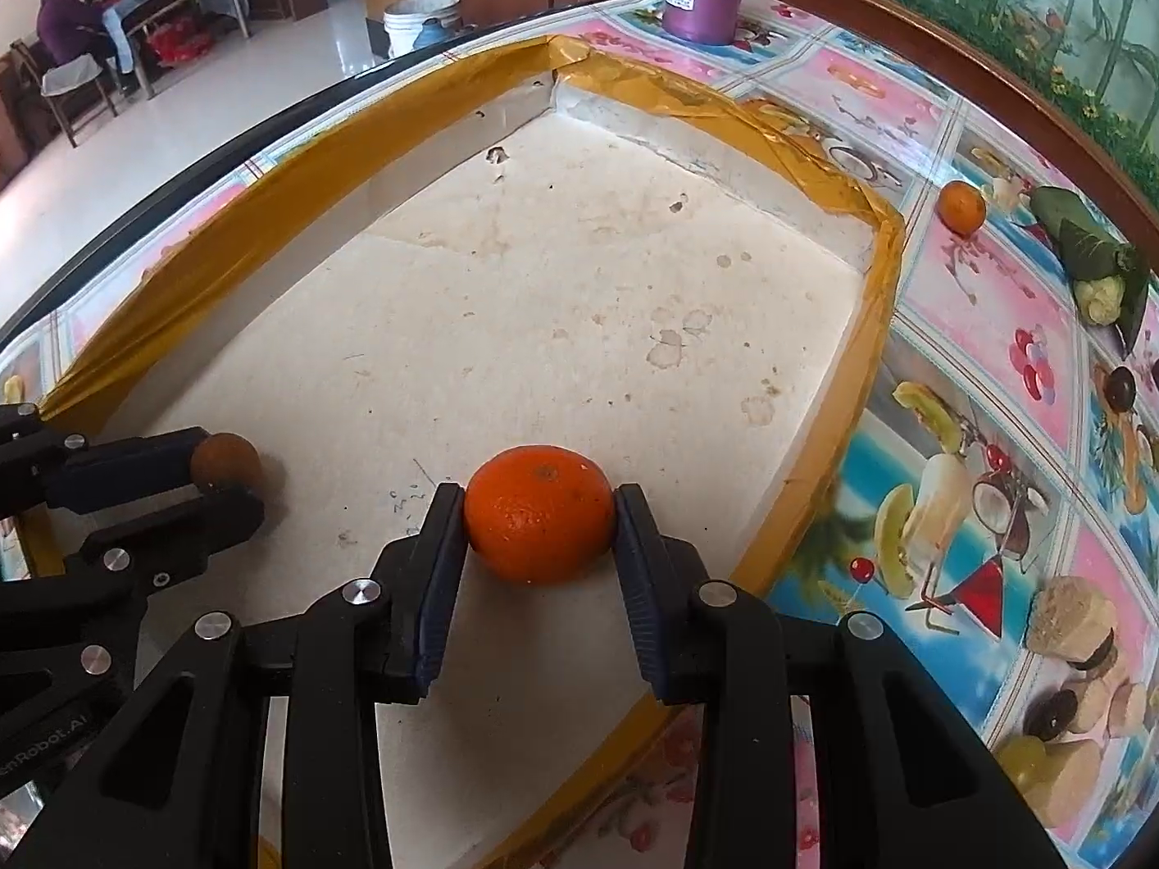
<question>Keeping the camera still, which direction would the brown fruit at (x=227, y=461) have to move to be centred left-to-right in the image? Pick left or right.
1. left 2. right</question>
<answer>2.</answer>
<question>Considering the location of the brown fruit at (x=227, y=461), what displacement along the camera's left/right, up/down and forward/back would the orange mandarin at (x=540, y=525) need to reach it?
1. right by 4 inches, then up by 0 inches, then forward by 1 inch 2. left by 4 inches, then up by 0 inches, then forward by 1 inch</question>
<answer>2.</answer>
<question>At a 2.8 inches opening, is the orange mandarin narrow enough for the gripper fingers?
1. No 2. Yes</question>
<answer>2.</answer>
